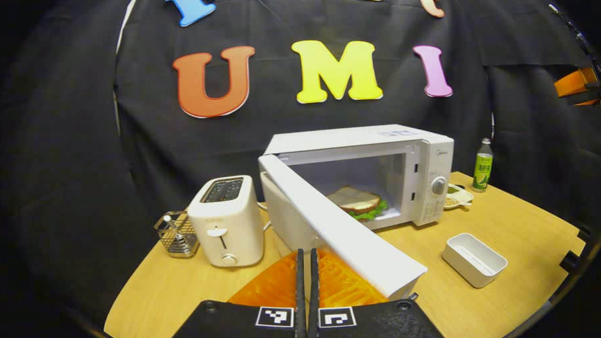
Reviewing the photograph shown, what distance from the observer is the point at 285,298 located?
84mm

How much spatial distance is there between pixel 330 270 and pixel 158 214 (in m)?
0.87

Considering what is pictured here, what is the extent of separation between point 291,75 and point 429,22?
812mm

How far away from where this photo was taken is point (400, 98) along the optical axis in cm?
75.9

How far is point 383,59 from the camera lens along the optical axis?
721mm

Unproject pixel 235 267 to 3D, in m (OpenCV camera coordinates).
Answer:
(-0.136, 0.232, 0.382)

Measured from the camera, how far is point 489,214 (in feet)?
1.34

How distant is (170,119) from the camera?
0.64 meters

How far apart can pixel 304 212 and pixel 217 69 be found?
703mm

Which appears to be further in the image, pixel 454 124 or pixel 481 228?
pixel 454 124

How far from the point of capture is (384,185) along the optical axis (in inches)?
20.94

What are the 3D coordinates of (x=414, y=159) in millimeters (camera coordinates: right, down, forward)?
(239, -21, 400)

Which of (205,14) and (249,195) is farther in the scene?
(205,14)

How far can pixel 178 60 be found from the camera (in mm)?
588

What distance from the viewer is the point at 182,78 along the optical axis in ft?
2.01

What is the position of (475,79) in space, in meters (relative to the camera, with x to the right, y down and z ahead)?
(0.847, -0.491, 0.675)

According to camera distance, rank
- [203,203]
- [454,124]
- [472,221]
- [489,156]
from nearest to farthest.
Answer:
[203,203], [472,221], [489,156], [454,124]

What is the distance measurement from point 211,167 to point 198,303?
1.780ft

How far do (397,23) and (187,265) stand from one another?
124.1 centimetres

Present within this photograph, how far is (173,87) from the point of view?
611 millimetres

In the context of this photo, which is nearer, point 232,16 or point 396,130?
point 396,130

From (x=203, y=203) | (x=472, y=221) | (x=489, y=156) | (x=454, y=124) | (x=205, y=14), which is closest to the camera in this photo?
(x=203, y=203)

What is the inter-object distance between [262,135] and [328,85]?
322mm
